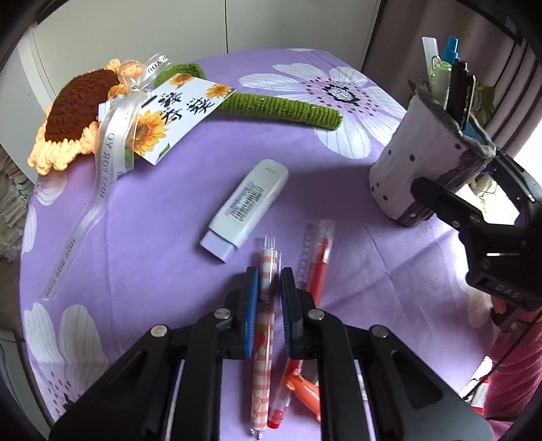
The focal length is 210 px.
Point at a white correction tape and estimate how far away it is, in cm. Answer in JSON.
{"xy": [249, 207], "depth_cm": 13.0}
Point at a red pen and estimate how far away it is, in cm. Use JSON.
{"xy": [318, 268], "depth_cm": 12.7}
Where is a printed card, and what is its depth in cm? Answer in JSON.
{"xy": [176, 112], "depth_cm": 15.6}
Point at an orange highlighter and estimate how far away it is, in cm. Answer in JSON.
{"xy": [305, 390], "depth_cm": 8.4}
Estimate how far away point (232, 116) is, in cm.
19.6
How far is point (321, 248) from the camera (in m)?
0.135
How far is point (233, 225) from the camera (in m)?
0.125
